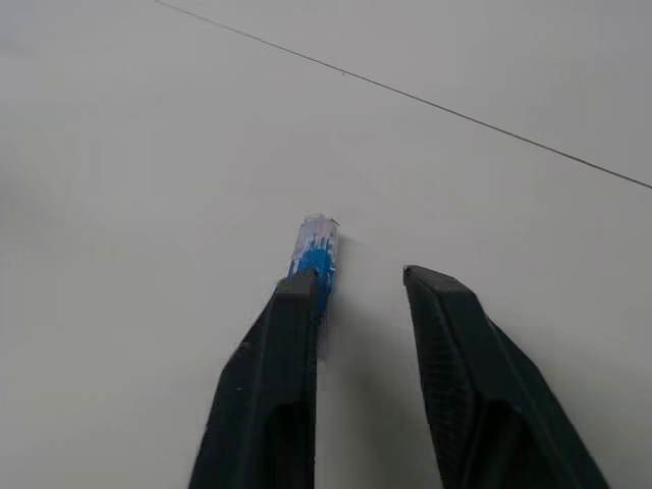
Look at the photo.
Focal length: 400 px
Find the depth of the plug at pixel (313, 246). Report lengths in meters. ~0.112 m
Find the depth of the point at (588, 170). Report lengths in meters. ~0.145 m
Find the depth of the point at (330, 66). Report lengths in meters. ~0.197 m
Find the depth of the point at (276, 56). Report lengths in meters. ~0.207 m
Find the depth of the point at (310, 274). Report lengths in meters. ~0.087 m
